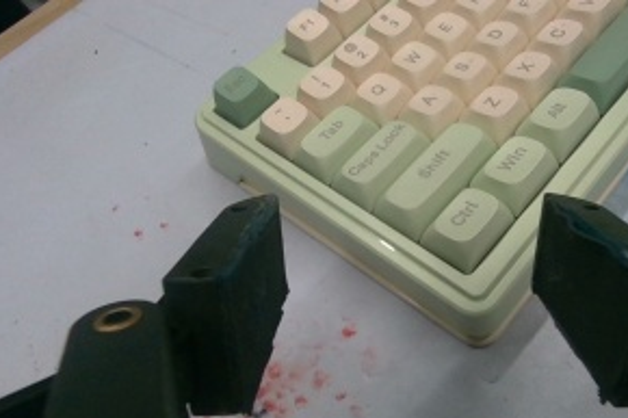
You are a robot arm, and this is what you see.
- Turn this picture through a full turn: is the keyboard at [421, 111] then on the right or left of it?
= right
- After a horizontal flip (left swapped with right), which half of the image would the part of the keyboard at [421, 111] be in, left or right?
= left
